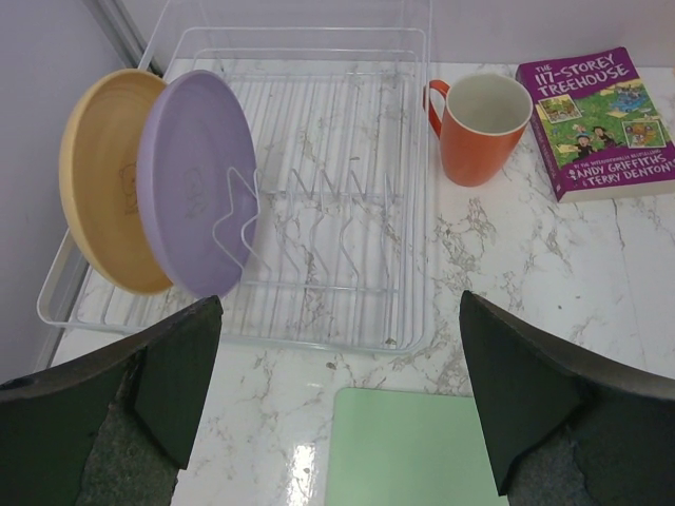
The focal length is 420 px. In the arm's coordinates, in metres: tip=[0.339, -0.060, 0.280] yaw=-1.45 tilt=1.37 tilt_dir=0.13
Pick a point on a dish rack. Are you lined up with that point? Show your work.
Dish rack: pixel (333, 278)
Where the gripper would land if lowered straight down: (361, 408)
Error right in the image ≈ -0.026 m
Error up in the image ≈ 0.131 m
Image right, in the arm's axes = (cos(yaw), sin(yaw)) = (cos(-1.45), sin(-1.45)) = (0.121, -0.993)
Image up, in the arm's axes = (-sin(yaw), cos(yaw)) = (0.993, 0.121)
Move = error right × image right + error up × image up = -0.026 × (0.121, -0.993) + 0.131 × (0.993, 0.121) = (0.127, 0.042) m
Goal = tip + move = (0.339, -0.060) + (0.127, 0.042) = (0.466, -0.018) m
Length of the move = √(0.127² + 0.042²) = 0.134 m
Lined up (within 0.02 m)? 0.134 ≥ 0.02, so no
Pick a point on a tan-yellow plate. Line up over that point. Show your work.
Tan-yellow plate: pixel (101, 136)
Where the gripper would land if lowered straight down: (361, 408)
Error right in the image ≈ -0.203 m
Error up in the image ≈ 0.190 m
Image right, in the arm's axes = (cos(yaw), sin(yaw)) = (cos(-1.45), sin(-1.45)) = (0.121, -0.993)
Image up, in the arm's axes = (-sin(yaw), cos(yaw)) = (0.993, 0.121)
Move = error right × image right + error up × image up = -0.203 × (0.121, -0.993) + 0.190 × (0.993, 0.121) = (0.164, 0.225) m
Goal = tip + move = (0.339, -0.060) + (0.164, 0.225) = (0.503, 0.165) m
Length of the move = √(0.164² + 0.225²) = 0.278 m
Lined up before the move (within 0.02 m)? 0.278 ≥ 0.02, so no
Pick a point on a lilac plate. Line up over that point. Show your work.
Lilac plate: pixel (195, 171)
Where the gripper would land if lowered straight down: (361, 408)
Error right in the image ≈ -0.135 m
Error up in the image ≈ 0.178 m
Image right, in the arm's axes = (cos(yaw), sin(yaw)) = (cos(-1.45), sin(-1.45)) = (0.121, -0.993)
Image up, in the arm's axes = (-sin(yaw), cos(yaw)) = (0.993, 0.121)
Move = error right × image right + error up × image up = -0.135 × (0.121, -0.993) + 0.178 × (0.993, 0.121) = (0.160, 0.156) m
Goal = tip + move = (0.339, -0.060) + (0.160, 0.156) = (0.499, 0.096) m
Length of the move = √(0.160² + 0.156²) = 0.223 m
Lined up before the move (within 0.02 m)? 0.223 ≥ 0.02, so no
